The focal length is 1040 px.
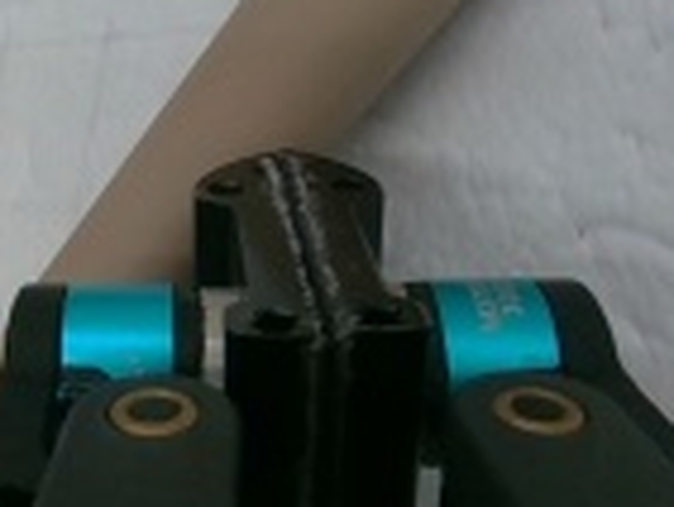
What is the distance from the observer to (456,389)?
7.6 centimetres

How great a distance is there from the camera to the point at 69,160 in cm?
13.6

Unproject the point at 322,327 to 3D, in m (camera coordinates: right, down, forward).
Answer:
(-0.001, 0.005, 0.077)

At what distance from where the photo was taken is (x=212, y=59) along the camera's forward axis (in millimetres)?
100

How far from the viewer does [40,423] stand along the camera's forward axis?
0.076m

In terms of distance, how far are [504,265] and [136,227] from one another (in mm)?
37

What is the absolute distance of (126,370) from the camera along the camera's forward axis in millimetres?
80

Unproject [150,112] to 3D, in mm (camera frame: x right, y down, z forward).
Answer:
(-24, -18, 132)

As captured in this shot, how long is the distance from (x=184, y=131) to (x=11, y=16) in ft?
0.204

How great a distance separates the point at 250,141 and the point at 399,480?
0.118 feet

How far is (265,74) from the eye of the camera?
0.318 feet

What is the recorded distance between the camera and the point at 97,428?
6.7 centimetres

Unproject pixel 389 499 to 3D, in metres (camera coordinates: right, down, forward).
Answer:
(0.003, 0.018, 0.079)

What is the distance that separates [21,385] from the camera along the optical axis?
3.10 inches

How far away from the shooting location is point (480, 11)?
4.52 inches
